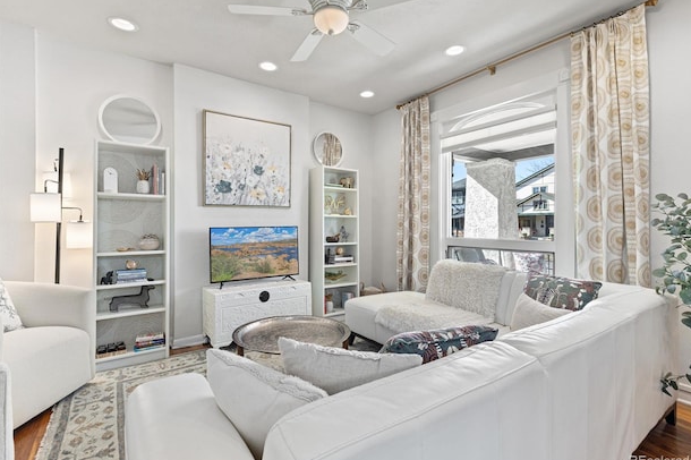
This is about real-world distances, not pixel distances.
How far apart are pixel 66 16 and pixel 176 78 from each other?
89 cm

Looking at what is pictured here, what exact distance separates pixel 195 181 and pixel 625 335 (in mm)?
3450

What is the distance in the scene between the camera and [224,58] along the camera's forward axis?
3.15 metres

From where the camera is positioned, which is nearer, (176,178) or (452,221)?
(176,178)

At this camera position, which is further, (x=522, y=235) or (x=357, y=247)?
(x=357, y=247)

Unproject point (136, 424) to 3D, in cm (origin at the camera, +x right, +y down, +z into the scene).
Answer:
(-57, 53, 92)

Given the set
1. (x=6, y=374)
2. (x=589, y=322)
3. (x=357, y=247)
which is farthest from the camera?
(x=357, y=247)

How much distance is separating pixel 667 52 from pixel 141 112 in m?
4.21

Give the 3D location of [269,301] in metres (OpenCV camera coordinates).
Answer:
(-0.77, 0.72, 3.39)

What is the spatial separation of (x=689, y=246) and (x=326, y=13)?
230 centimetres

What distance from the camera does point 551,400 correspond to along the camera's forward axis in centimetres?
102

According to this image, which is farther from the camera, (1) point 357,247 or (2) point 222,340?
(1) point 357,247

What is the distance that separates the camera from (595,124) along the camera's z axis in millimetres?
2596

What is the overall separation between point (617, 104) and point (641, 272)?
3.94 ft

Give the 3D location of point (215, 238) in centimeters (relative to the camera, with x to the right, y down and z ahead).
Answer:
(-128, 8, 333)

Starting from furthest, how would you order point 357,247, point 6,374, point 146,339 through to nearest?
1. point 357,247
2. point 146,339
3. point 6,374

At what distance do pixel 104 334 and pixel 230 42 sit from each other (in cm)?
278

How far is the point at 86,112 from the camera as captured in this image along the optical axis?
297 centimetres

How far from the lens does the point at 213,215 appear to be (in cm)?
350

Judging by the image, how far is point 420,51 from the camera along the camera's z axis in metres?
3.04

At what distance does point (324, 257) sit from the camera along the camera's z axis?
4.08 m

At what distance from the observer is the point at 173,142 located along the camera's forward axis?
3.28 m

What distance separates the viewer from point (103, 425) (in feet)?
6.38
